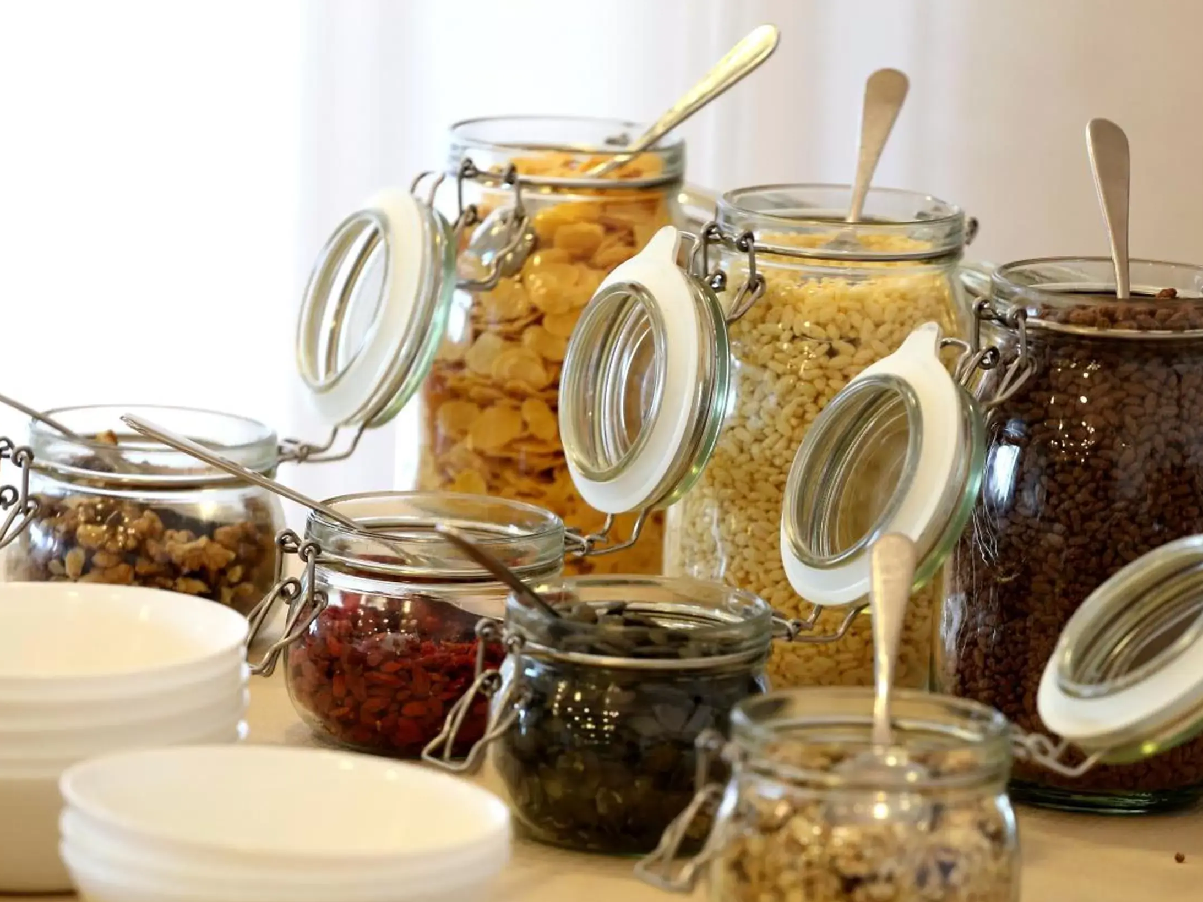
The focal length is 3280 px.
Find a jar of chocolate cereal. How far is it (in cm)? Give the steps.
Position in the image: (1100, 487)
Endpoints: (1061, 804), (1135, 264)
Size in the image = √((1135 − 1061)² + (804 − 264)²) = 545 px
Actual size ≈ 19.3 cm
Distance from the camera = focal length × actual size ÷ size in the image = 3280 × 19.3 ÷ 545 = 116.2 cm
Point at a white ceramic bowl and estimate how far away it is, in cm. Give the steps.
Position in the image: (286, 805)
Endpoints: (61, 786), (504, 822)
Size in the image = √((504 − 61)² + (822 − 786)²) = 444 px
Actual size ≈ 13.7 cm
Distance from the camera = focal length × actual size ÷ size in the image = 3280 × 13.7 ÷ 444 = 101.2 cm
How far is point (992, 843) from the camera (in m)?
1.00
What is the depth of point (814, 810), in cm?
99.0
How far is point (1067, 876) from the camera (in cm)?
111.7
